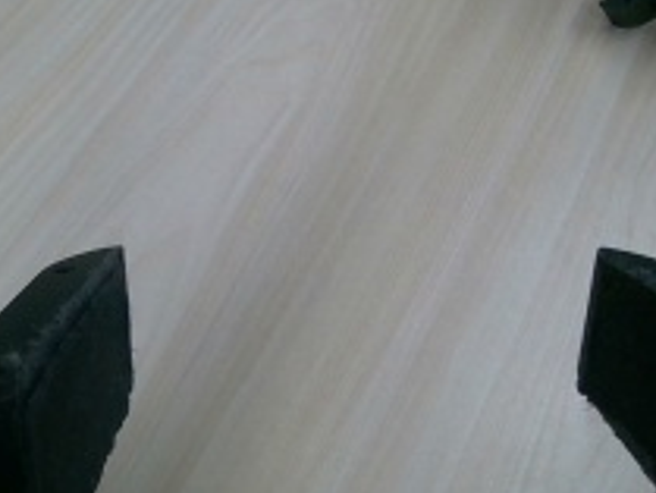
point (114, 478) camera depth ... 23 centimetres
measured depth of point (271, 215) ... 27 centimetres
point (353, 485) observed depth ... 24 centimetres
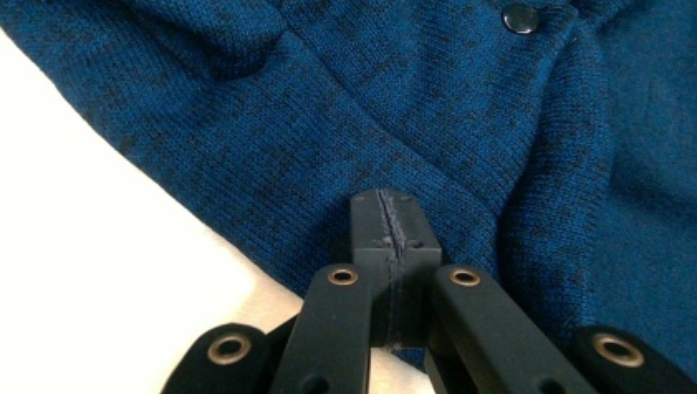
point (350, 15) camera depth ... 13 centimetres
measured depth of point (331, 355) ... 5 centimetres
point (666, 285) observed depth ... 12 centimetres
